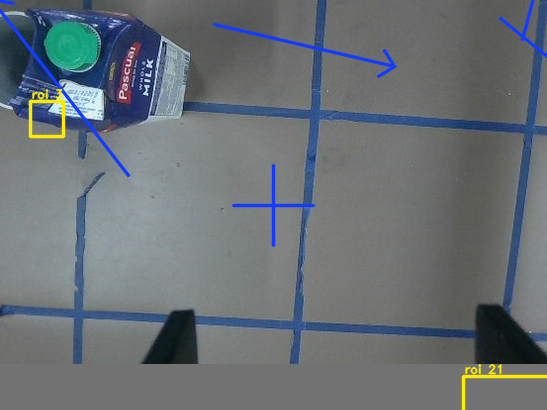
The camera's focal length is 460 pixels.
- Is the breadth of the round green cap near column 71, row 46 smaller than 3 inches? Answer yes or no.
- Yes.
